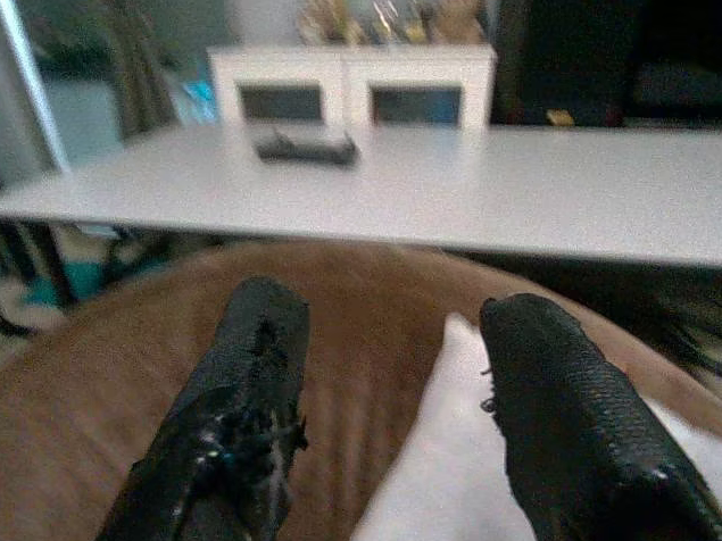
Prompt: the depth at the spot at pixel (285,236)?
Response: 60.9 cm

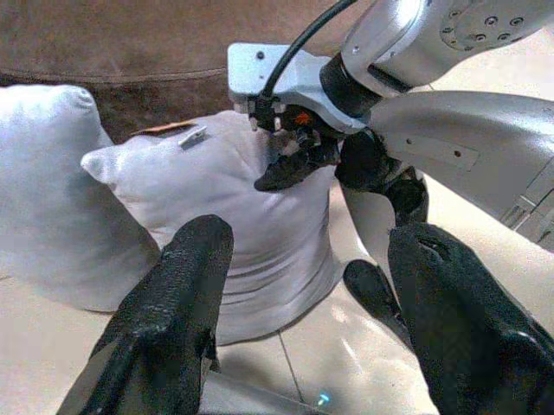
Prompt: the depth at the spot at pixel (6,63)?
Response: 37.5 cm

